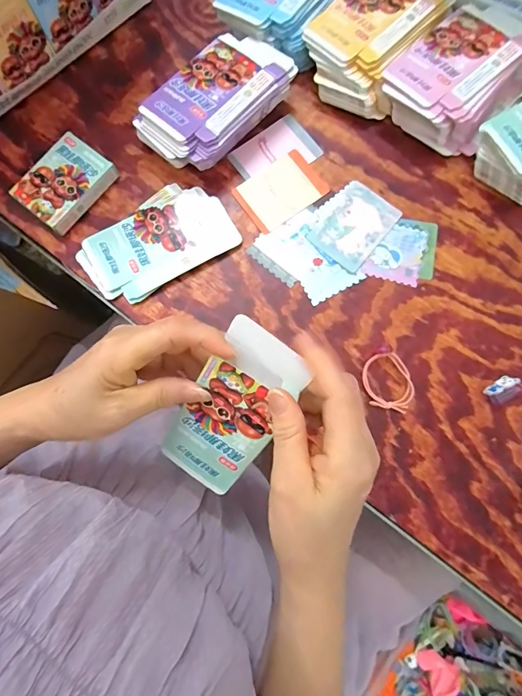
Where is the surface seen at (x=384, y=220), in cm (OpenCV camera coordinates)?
(13.1, -13.5, 41.1)

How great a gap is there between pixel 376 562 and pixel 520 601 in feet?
0.48

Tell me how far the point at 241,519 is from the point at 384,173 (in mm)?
400

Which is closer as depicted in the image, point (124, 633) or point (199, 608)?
point (124, 633)

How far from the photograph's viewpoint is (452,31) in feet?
1.30

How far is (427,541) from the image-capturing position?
1.224ft

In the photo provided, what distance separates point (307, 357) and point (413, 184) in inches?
11.26

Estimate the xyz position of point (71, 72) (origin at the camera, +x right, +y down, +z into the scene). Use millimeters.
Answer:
(-220, -321, 440)

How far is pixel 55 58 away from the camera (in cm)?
42.0

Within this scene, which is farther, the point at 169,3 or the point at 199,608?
the point at 169,3

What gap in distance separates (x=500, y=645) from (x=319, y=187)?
70.1cm

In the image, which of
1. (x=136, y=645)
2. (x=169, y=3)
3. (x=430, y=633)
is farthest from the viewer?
(x=430, y=633)

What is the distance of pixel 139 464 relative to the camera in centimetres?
39.1

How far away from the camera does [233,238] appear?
0.41 metres

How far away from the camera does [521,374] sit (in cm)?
39.1

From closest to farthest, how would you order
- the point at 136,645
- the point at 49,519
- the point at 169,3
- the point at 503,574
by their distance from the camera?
1. the point at 136,645
2. the point at 49,519
3. the point at 503,574
4. the point at 169,3

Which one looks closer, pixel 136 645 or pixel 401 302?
pixel 136 645

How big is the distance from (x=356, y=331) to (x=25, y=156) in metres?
0.41

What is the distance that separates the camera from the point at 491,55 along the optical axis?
0.39 meters

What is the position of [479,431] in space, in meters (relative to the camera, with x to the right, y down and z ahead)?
(0.209, 0.079, 0.385)

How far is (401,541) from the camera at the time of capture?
1.561ft

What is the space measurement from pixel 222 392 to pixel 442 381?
23.6cm

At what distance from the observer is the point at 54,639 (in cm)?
18.6
